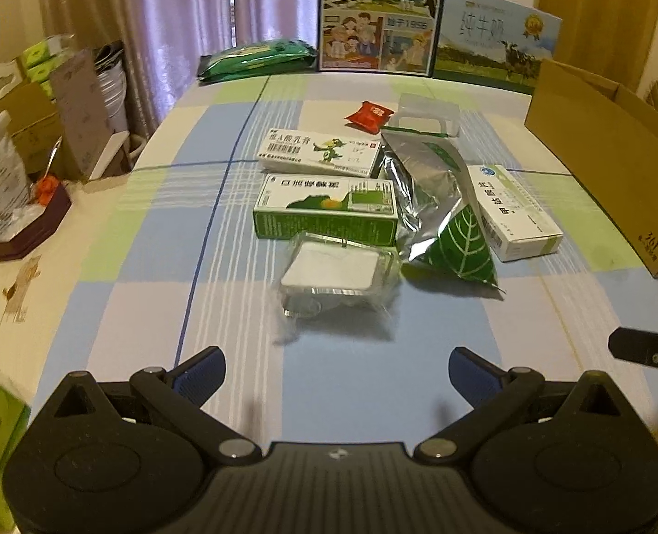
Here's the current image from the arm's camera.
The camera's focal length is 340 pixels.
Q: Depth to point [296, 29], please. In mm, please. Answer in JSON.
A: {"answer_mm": 1245}
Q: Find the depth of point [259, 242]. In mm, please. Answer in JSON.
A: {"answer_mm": 282}
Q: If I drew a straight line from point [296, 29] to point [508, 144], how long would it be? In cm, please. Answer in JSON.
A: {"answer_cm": 126.0}
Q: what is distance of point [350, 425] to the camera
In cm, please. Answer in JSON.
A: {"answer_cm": 18.4}
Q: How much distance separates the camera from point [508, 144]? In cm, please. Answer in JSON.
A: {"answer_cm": 42.2}
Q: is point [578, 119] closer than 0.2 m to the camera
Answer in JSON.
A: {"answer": false}
